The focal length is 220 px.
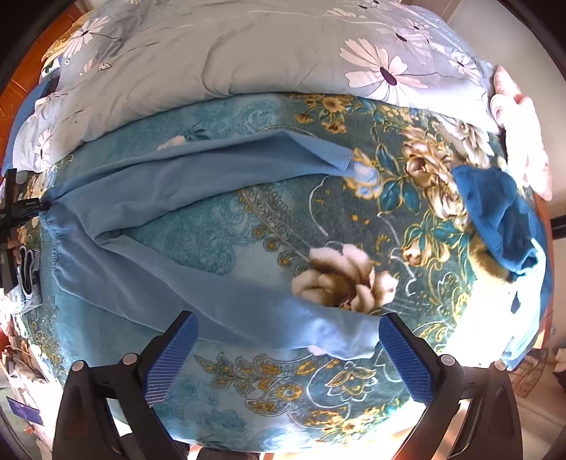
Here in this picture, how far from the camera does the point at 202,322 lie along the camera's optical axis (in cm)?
28.4

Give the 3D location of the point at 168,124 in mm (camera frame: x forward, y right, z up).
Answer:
(329, -231, 242)

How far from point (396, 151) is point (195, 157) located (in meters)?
0.35

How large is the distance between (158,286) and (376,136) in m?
0.44

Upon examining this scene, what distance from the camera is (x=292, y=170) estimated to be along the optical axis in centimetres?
31.3

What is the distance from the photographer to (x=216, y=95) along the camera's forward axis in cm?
31.6

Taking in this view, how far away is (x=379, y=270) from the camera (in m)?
0.29

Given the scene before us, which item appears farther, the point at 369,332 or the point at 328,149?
the point at 328,149

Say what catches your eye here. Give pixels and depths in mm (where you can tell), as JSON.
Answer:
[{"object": "pillow", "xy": [219, 60]}, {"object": "bed", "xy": [290, 399], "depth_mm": 269}, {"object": "blue pants", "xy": [149, 198], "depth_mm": 300}]

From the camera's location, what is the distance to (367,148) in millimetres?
321

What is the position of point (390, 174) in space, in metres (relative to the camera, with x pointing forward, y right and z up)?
(0.316, 0.169, 0.121)

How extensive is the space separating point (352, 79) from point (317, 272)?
1.131 ft

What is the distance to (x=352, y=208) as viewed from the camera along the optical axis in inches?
12.06

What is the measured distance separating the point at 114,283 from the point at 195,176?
23.7cm

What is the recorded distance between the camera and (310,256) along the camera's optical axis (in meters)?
0.30

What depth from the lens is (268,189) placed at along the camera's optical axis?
12.19 inches

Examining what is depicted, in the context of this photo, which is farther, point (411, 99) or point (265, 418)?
point (411, 99)
